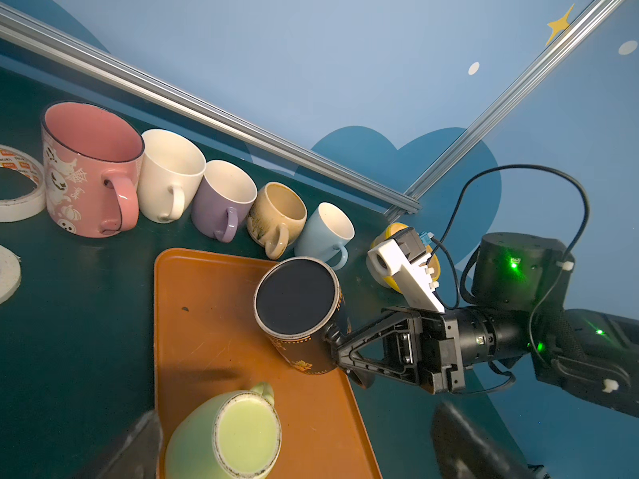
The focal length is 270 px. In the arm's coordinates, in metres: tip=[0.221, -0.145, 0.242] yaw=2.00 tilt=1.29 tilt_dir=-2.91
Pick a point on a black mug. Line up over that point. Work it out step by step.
Black mug: at (298, 307)
Spot straight below the gripper: below the image
Gap right in the image ≈ 0.076 m
Gap up in the image ≈ 0.130 m
Image right, in the arm's axes = (cos(yaw), sin(yaw)) = (cos(2.00), sin(2.00)) = (-0.416, 0.909)
Image up, in the arm's axes = (-sin(yaw), cos(yaw)) = (-0.909, -0.416)
Move = gap right × image right + gap up × image up = 0.076 × (-0.416, 0.909) + 0.130 × (-0.909, -0.416) = (-0.150, 0.015) m
Target = tip + move = (0.221, -0.145) + (-0.150, 0.015) = (0.071, -0.130) m
Length of the move = √((-0.150)² + 0.015²) = 0.151 m
Lined up before moving (within 0.02 m)? 0.151 ≥ 0.02, so no
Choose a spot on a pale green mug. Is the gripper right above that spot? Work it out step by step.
Pale green mug: at (224, 435)
Spot straight below the gripper: below the image
Gap right in the image ≈ 0.023 m
Gap up in the image ≈ 0.018 m
Image right, in the arm's axes = (cos(yaw), sin(yaw)) = (cos(2.00), sin(2.00)) = (-0.416, 0.909)
Image up, in the arm's axes = (-sin(yaw), cos(yaw)) = (-0.909, -0.416)
Move = gap right × image right + gap up × image up = 0.023 × (-0.416, 0.909) + 0.018 × (-0.909, -0.416) = (-0.026, 0.013) m
Target = tip + move = (0.221, -0.145) + (-0.026, 0.013) = (0.195, -0.132) m
Length of the move = √((-0.026)² + 0.013²) = 0.029 m
Lined up (within 0.02 m)? 0.029 ≥ 0.02, so no
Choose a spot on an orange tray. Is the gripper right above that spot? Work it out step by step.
Orange tray: at (207, 331)
Spot straight below the gripper: below the image
Gap right in the image ≈ 0.017 m
Gap up in the image ≈ 0.142 m
Image right, in the arm's axes = (cos(yaw), sin(yaw)) = (cos(2.00), sin(2.00)) = (-0.416, 0.909)
Image up, in the arm's axes = (-sin(yaw), cos(yaw)) = (-0.909, -0.416)
Move = gap right × image right + gap up × image up = 0.017 × (-0.416, 0.909) + 0.142 × (-0.909, -0.416) = (-0.136, -0.044) m
Target = tip + move = (0.221, -0.145) + (-0.136, -0.044) = (0.085, -0.189) m
Length of the move = √((-0.136)² + (-0.044)²) = 0.143 m
Lined up (within 0.02 m)? 0.143 ≥ 0.02, so no
